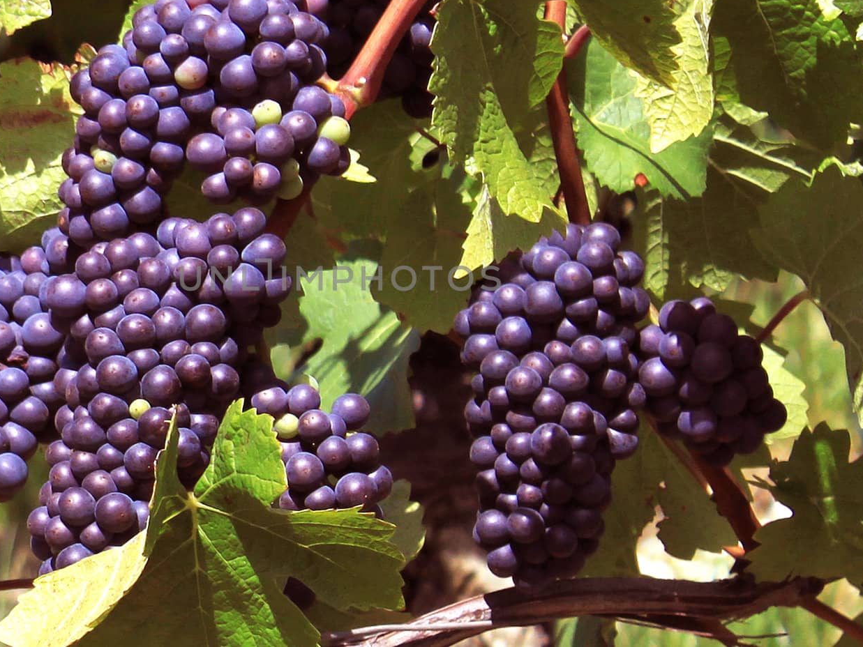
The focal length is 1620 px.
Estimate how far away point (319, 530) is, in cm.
55.9
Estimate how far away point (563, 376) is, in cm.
58.9
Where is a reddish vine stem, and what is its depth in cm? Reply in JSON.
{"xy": [369, 66], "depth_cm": 58.8}
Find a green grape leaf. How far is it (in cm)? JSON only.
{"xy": [24, 152], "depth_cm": 67.9}
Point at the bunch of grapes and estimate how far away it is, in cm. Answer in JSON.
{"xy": [552, 397], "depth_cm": 58.7}
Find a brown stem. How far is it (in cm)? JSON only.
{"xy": [566, 133], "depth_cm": 63.3}
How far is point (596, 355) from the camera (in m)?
0.592
